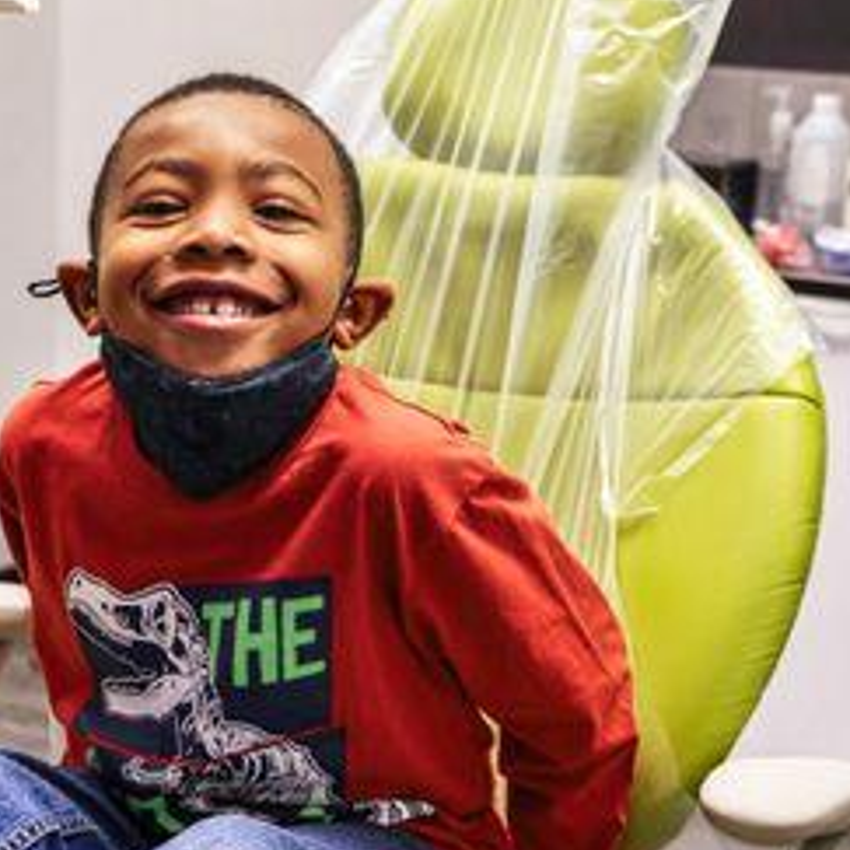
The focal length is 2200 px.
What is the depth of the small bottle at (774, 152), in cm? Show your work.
Endpoints: (784, 83), (769, 221)
Actual span ≈ 18.9 cm
Span in the image = sqrt((784 - 769)^2 + (221 - 83)^2) = 139 px
Distance = focal length * actual span / span in the image = 2200 * 18.9 / 139 = 299.1 cm
